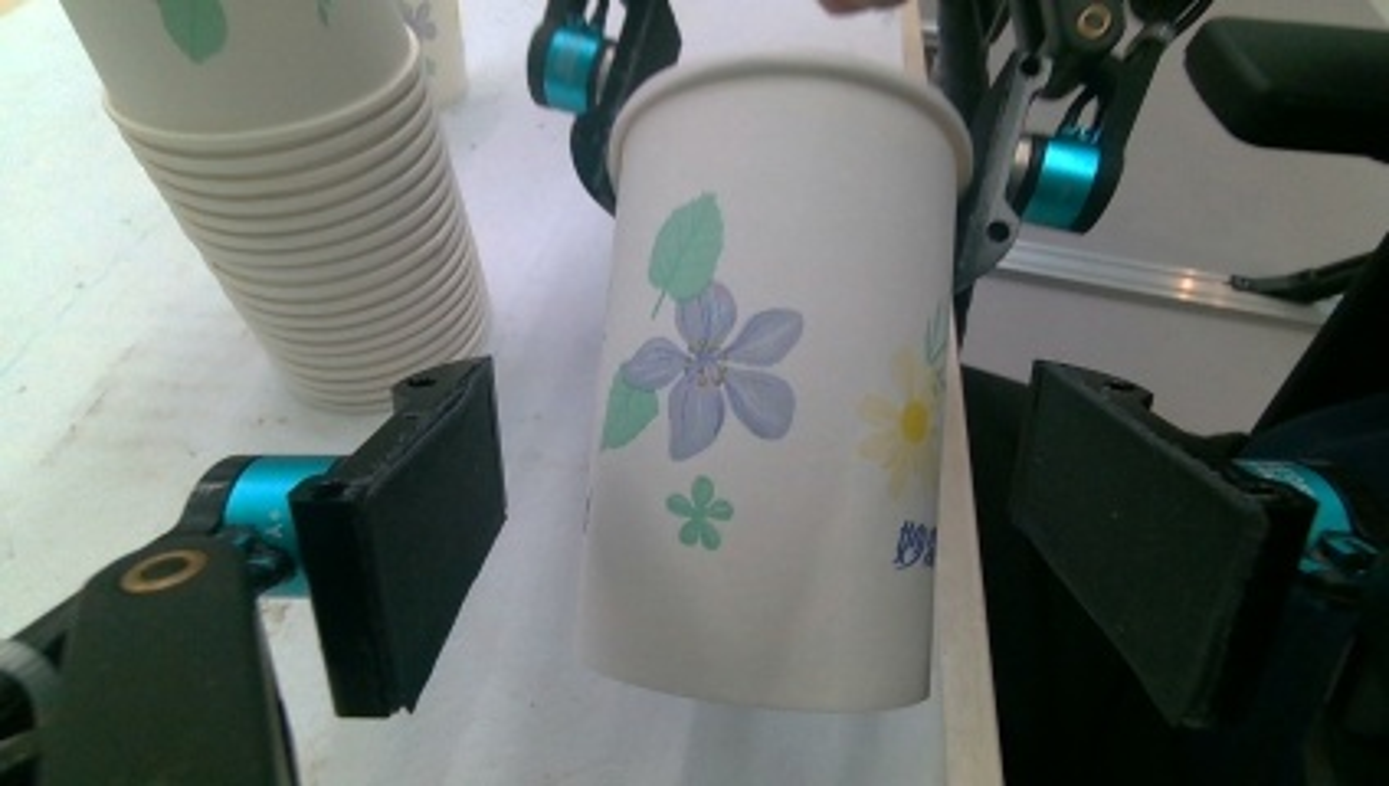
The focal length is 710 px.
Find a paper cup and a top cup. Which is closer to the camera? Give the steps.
Paper cup: pixel (787, 162), depth ≈ 9.3 cm
Top cup: pixel (214, 67), depth ≈ 14.4 cm
Compare the depths: 9.3 < 14.4
Closer to the camera: paper cup
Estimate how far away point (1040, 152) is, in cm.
11.9
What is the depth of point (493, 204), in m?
0.29
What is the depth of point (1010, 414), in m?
0.33
